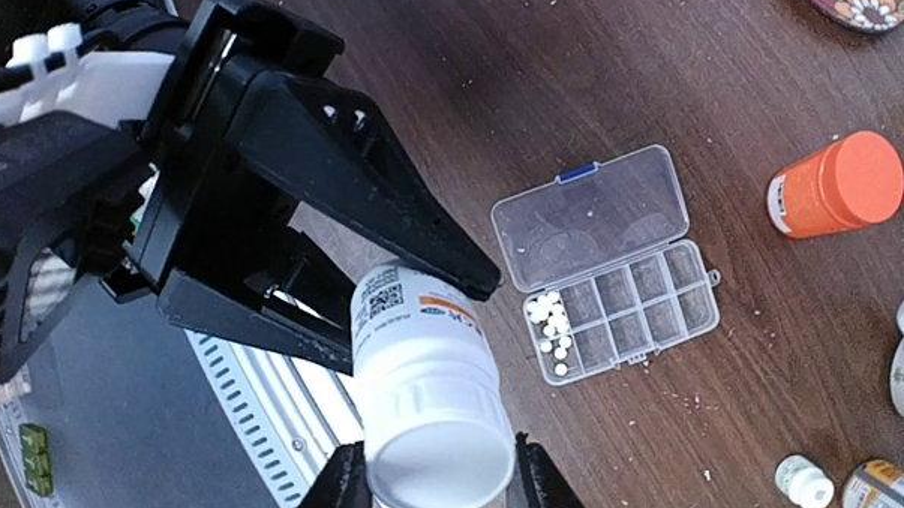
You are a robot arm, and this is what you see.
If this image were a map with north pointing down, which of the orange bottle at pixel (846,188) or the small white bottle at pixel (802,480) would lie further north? The small white bottle.
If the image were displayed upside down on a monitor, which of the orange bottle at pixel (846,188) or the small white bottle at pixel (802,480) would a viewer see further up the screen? The small white bottle.
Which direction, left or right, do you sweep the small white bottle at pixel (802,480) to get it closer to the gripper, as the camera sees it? Left.
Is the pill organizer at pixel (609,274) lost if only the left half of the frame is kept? Yes.
